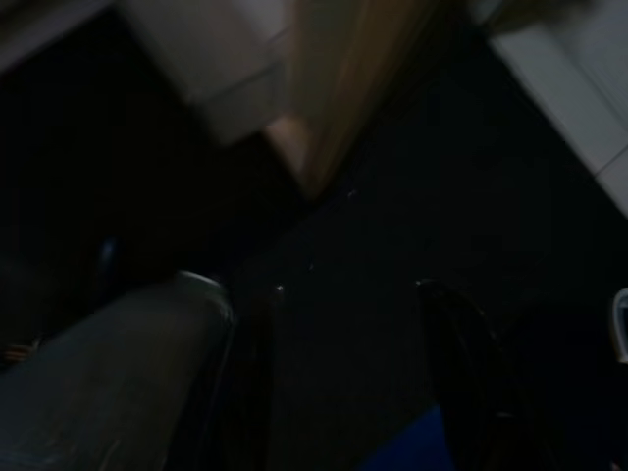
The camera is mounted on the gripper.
> Report the depth value at the surface at <347, 253>. Measure in centimetres.
69.5cm
> What's the distance to the surface at <574, 149> from the camera position (centimetres)?
74.3cm
> How far does the camera sit from the surface at <606, 78> (centimetres)?
73.1cm
> Distance of the surface at <501, 46> relative to the surface at <451, 314> (centimetres)?
81.0cm
> How far is the surface at <611, 144> from where the picture was taken (centimetres)?
72.3cm
> distance camera the surface at <501, 46>
Measure in centimetres.
73.5cm
